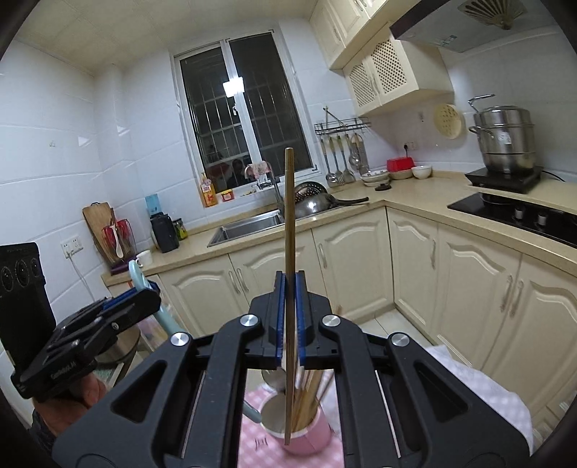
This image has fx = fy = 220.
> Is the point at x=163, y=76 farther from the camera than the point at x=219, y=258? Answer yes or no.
Yes
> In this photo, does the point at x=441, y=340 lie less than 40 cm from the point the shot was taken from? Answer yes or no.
No
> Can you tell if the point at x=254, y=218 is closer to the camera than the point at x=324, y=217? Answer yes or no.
No
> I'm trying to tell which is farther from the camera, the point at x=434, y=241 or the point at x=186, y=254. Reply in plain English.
The point at x=186, y=254.
